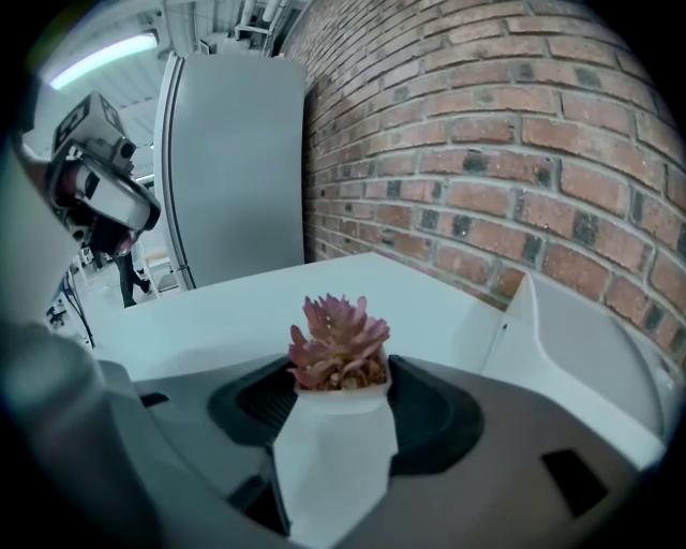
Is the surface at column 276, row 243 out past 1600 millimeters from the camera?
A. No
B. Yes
A
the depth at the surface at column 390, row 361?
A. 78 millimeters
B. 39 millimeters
A
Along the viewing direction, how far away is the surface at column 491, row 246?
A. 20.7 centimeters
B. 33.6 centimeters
A
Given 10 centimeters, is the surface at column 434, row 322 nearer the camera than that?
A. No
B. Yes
A
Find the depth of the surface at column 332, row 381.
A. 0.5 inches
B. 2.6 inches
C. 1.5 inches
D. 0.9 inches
B
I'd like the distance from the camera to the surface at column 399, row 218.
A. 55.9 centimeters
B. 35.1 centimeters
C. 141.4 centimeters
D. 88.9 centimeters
B
